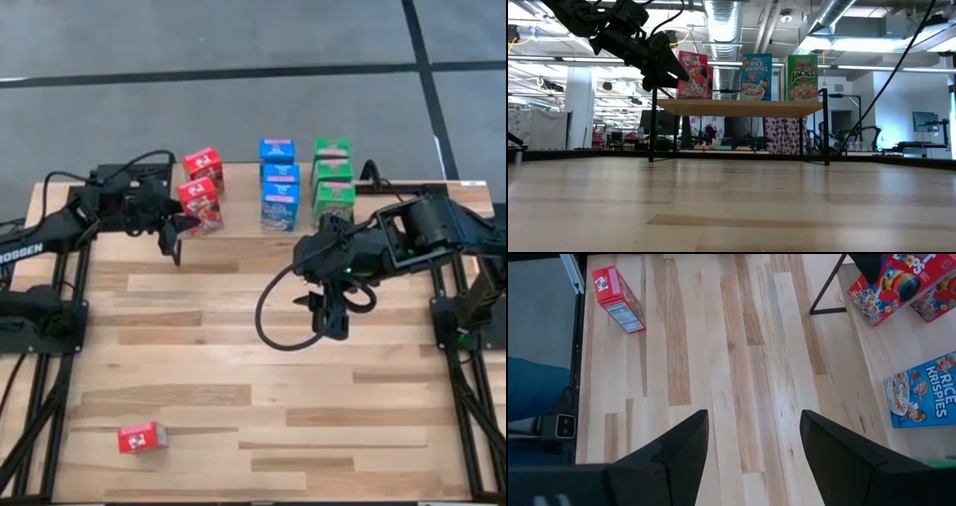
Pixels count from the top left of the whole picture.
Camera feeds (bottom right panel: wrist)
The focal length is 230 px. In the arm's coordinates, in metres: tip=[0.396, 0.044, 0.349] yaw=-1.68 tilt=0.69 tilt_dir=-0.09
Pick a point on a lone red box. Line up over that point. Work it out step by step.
Lone red box: pixel (618, 299)
Spot straight below the gripper: (742, 449)
Error right in the image ≈ -0.222 m
Error up in the image ≈ 0.251 m
Image right, in the arm's axes = (cos(yaw), sin(yaw)) = (cos(-1.68), sin(-1.68)) = (-0.109, -0.994)
Image up, in the arm's axes = (-sin(yaw), cos(yaw)) = (0.994, -0.109)
Move = error right × image right + error up × image up = -0.222 × (-0.109, -0.994) + 0.251 × (0.994, -0.109) = (0.274, 0.193) m
Goal = tip + move = (0.396, 0.044) + (0.274, 0.193) = (0.670, 0.237) m
Distance to move = √(0.274² + 0.193²) = 0.335 m
Lined up before moving (within 0.02 m)? 0.335 ≥ 0.02, so no
